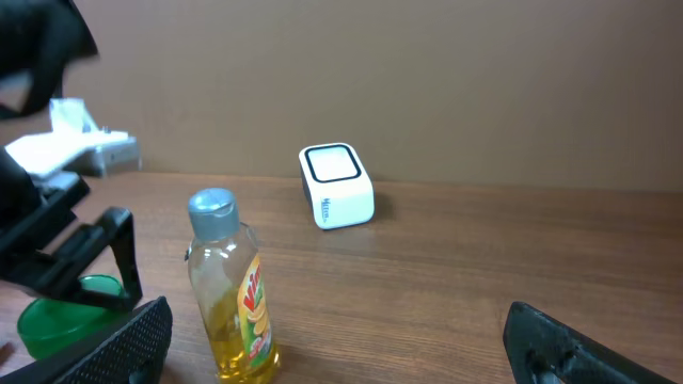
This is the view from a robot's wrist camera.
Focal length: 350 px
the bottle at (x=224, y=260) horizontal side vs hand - left
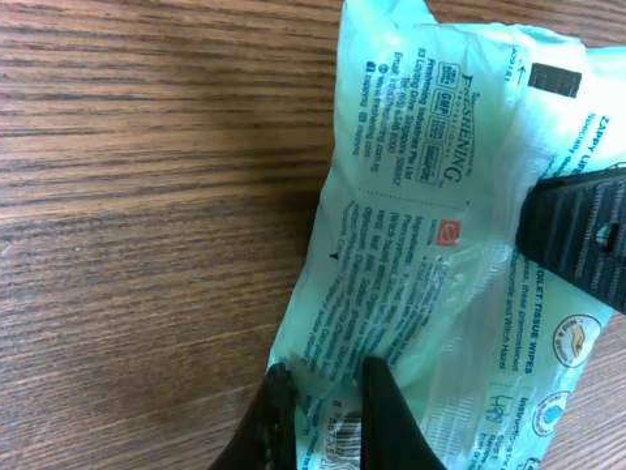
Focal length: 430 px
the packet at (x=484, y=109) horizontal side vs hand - right
